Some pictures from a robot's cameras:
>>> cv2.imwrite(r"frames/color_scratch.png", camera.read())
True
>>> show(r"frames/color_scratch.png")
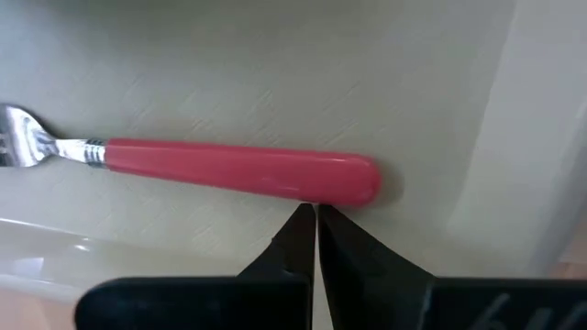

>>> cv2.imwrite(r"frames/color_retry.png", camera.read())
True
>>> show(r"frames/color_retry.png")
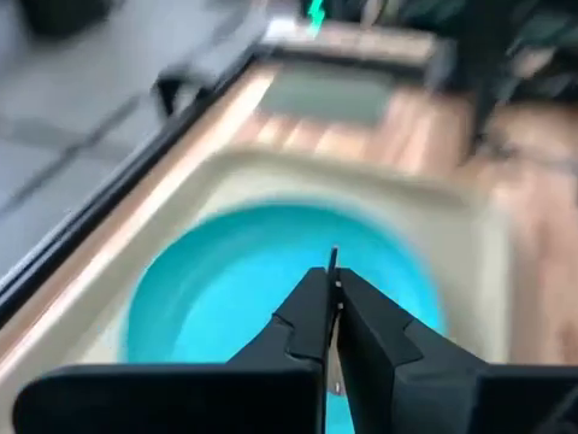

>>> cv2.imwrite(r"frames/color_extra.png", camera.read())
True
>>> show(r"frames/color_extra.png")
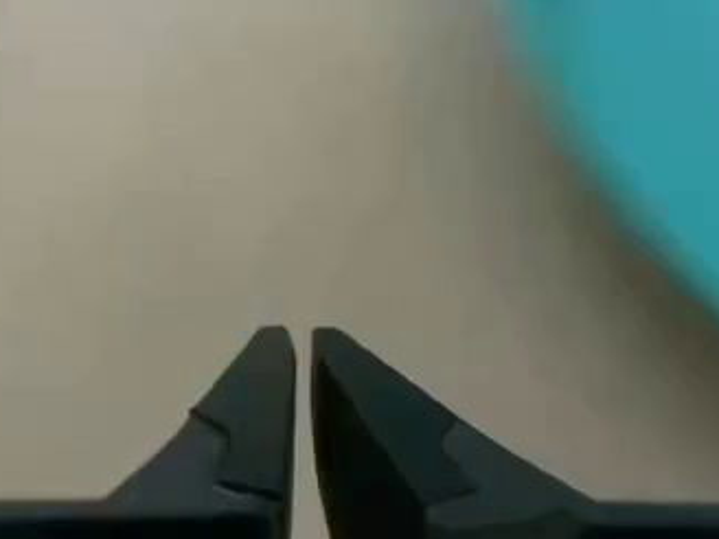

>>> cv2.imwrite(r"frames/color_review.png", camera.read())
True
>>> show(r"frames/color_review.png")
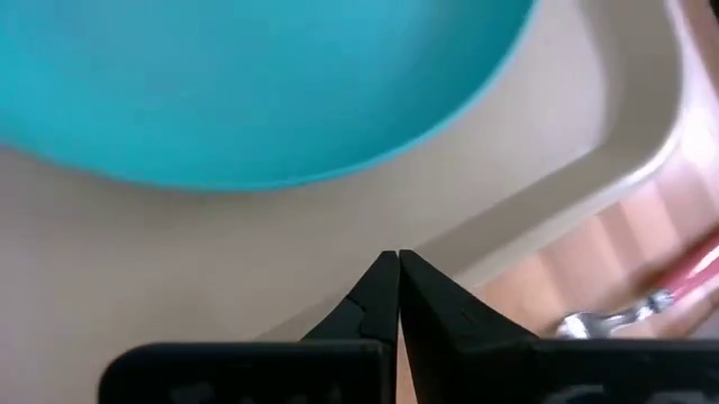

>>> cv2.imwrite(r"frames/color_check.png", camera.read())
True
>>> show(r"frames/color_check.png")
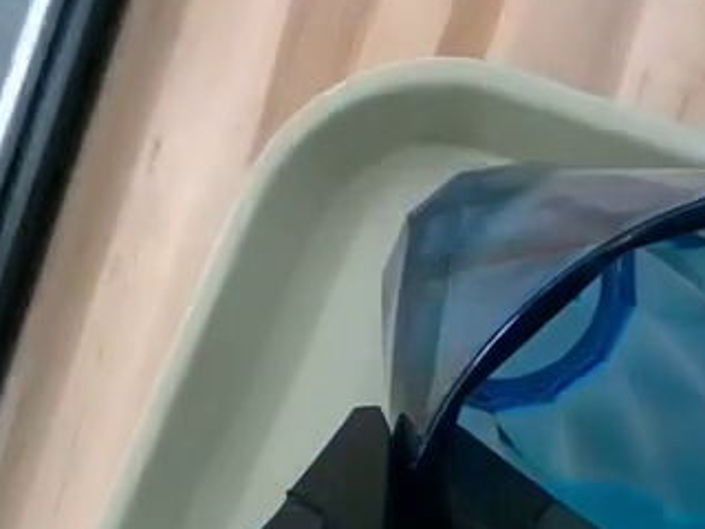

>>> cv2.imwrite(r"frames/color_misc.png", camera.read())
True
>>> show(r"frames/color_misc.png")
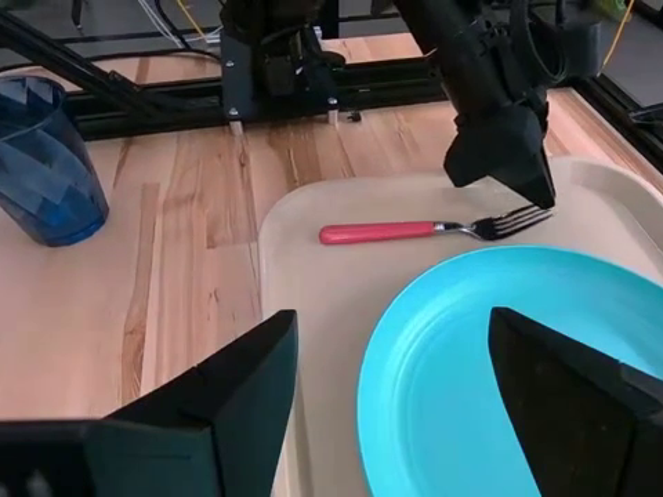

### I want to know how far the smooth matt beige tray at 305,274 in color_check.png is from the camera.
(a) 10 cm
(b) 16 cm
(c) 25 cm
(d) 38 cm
(c) 25 cm

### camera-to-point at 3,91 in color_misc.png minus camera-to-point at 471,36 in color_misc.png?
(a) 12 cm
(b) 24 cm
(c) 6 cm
(c) 6 cm

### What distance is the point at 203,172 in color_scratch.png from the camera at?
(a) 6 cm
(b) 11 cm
(b) 11 cm

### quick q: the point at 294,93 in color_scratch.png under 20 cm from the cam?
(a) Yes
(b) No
(a) Yes

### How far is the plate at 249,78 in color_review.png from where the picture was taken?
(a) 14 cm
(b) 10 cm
(a) 14 cm

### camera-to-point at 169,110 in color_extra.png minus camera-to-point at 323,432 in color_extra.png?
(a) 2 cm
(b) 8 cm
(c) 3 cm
(b) 8 cm

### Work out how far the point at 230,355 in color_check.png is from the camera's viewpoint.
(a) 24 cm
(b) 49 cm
(a) 24 cm

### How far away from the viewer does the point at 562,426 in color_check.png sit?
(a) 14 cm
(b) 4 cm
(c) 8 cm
(a) 14 cm

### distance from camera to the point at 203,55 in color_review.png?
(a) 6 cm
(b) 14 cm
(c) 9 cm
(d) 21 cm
(b) 14 cm

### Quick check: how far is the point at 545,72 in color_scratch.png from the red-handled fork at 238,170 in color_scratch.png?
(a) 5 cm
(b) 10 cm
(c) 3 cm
(b) 10 cm

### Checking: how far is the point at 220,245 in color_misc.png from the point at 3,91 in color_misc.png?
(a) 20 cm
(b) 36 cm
(a) 20 cm

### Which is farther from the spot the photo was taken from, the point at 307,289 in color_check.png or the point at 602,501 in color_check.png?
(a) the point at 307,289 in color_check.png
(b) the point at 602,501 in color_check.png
(a) the point at 307,289 in color_check.png

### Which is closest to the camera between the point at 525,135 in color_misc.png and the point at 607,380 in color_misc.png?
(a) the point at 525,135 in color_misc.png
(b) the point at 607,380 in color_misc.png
(b) the point at 607,380 in color_misc.png

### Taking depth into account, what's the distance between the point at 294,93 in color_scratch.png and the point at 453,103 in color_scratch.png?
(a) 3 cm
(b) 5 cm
(b) 5 cm

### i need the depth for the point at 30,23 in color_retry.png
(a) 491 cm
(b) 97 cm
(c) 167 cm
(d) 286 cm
(d) 286 cm

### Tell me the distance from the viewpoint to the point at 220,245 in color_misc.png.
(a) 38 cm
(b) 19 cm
(a) 38 cm

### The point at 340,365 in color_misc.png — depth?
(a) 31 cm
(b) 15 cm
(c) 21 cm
(a) 31 cm

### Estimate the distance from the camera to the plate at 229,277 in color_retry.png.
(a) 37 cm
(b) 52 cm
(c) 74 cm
(a) 37 cm

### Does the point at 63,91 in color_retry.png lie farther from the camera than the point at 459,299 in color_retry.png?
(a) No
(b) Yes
(b) Yes

